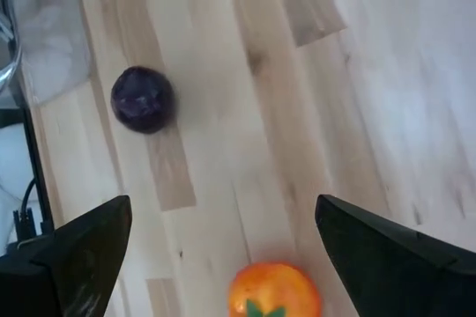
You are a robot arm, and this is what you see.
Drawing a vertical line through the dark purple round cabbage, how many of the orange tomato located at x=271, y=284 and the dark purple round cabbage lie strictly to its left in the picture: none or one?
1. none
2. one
1. none
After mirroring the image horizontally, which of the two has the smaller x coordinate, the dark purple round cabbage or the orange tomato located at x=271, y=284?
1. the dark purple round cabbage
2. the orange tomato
2. the orange tomato
